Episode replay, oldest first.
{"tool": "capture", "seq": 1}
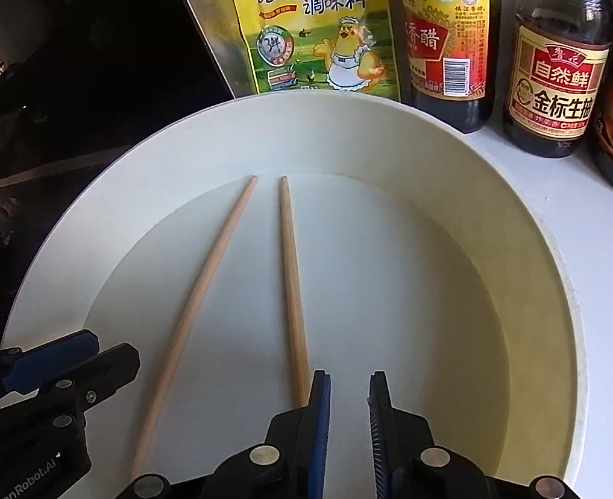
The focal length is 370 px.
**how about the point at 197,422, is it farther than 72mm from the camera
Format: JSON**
{"estimate": true}

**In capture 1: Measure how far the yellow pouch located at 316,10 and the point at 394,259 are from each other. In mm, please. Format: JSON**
{"estimate_mm": 208}

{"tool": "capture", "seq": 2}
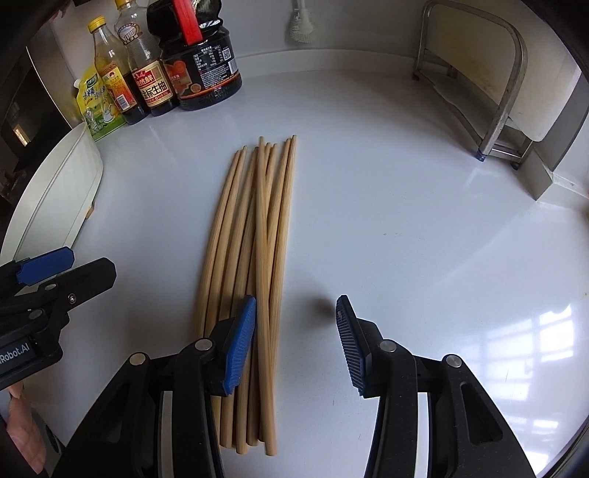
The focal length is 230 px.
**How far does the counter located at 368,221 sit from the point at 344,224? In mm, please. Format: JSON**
{"estimate_mm": 18}

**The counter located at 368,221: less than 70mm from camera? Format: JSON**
{"estimate": false}

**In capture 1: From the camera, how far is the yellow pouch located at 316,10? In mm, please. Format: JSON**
{"estimate_mm": 247}

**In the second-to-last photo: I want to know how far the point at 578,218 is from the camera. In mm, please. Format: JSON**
{"estimate_mm": 193}

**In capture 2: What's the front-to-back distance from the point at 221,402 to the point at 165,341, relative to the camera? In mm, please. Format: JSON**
{"estimate_mm": 21}

